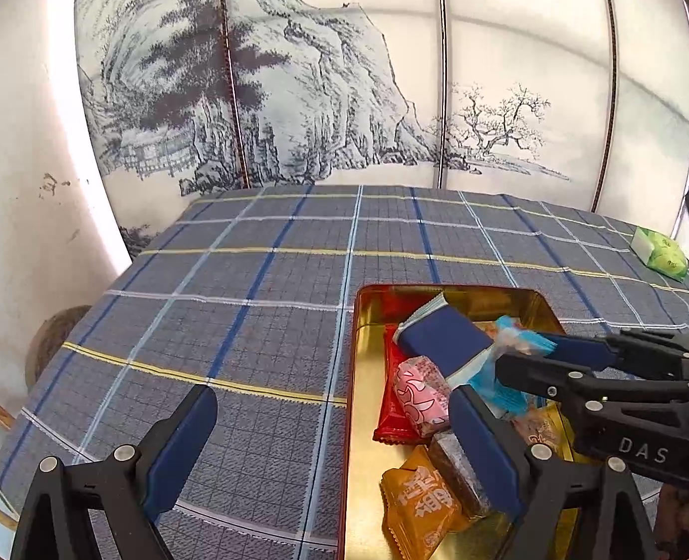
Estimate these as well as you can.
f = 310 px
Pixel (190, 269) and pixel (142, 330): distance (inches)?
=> 4.8 inches
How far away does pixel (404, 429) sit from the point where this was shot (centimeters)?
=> 19.2 centimeters
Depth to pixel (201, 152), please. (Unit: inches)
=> 27.0 inches
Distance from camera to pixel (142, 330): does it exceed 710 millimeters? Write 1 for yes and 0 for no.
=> 0
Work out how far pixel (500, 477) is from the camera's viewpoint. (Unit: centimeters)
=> 6.4 centimeters
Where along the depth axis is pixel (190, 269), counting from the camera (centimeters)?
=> 38.5 centimeters
